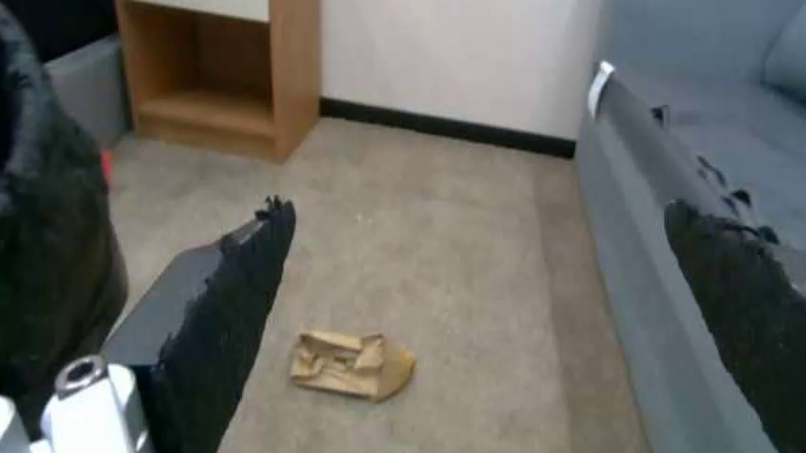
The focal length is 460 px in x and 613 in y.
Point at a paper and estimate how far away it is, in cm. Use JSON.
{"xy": [351, 363], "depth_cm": 67.5}
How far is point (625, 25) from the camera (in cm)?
117.2
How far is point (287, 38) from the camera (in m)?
1.174
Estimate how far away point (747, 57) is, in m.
1.130
